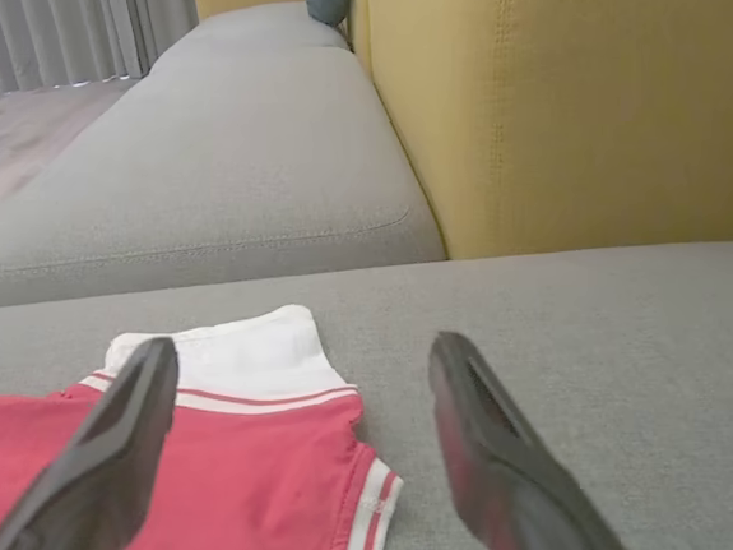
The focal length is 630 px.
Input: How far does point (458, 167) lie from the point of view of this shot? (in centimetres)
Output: ~64.4 centimetres
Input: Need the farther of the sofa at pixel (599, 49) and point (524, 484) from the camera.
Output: the sofa at pixel (599, 49)
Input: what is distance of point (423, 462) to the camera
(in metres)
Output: ~0.295 metres
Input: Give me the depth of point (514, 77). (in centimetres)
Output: ~55.0 centimetres
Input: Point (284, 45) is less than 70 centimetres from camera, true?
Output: no
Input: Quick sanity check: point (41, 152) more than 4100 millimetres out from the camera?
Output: no
